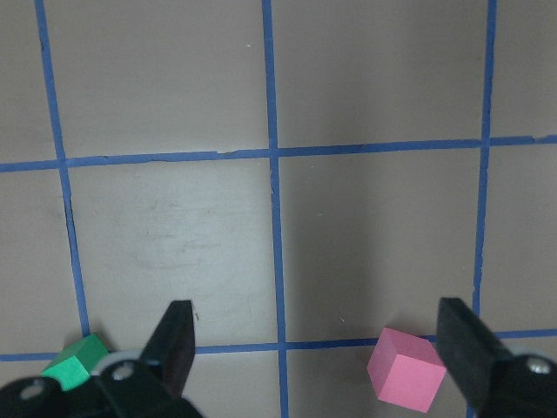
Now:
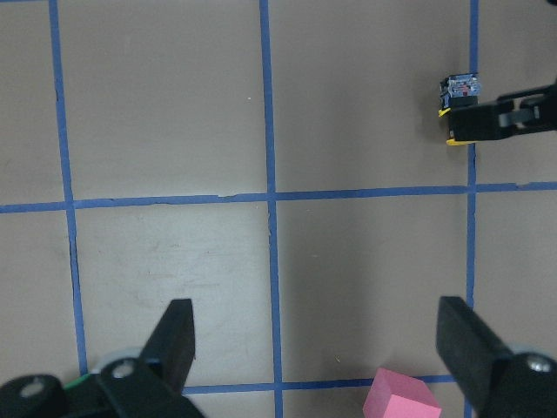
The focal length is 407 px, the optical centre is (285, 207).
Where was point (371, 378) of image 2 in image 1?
[375, 337]
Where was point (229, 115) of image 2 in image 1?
[227, 65]
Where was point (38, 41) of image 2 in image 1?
out of view
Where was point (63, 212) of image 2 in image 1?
[56, 170]
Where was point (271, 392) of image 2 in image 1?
[276, 352]
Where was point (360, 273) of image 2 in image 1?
[366, 231]
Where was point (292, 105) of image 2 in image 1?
[295, 53]
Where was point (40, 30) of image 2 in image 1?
out of view
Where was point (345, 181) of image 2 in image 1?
[351, 136]
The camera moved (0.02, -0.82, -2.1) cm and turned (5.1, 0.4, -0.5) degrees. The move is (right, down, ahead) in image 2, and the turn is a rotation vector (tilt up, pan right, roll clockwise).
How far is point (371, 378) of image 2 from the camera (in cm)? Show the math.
In image 1: (375, 337)
Lens distortion: small
With the camera's turn undone = (375, 337) rotated by (-5.1, -0.4, 0.5) degrees = (374, 379)
Shift in x = 374 - 371 = 3 px, too small to triangulate
Estimated depth ≈ 50.7 cm
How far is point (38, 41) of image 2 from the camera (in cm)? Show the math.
In image 1: out of view, so can't triangulate
Estimated depth ≈ 45.8 cm
